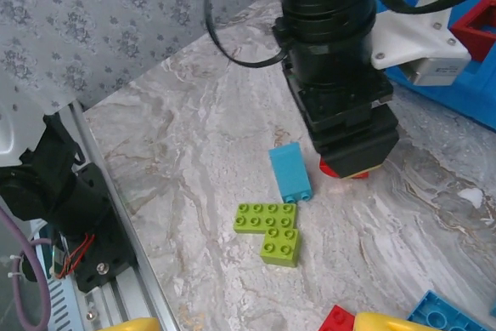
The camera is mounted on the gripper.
In the frame, are the jaws right or left of the light blue brick at [290, 172]?
left
Is the lime green brick at [271, 232] within 33 centimetres of the gripper fingertips along a straight line?
yep
In the image, is the light blue brick at [290, 172] down or up with respect to the lime green brick at [271, 232]?
up
